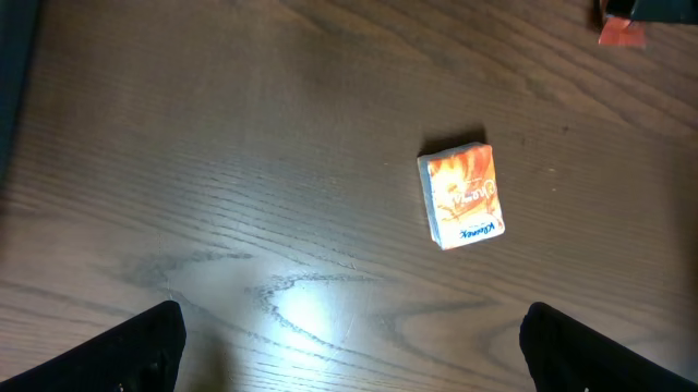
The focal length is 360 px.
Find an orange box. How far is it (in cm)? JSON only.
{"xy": [456, 170], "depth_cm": 26.1}
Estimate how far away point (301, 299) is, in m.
0.300
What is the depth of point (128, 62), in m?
0.245
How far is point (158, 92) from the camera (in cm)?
25.1
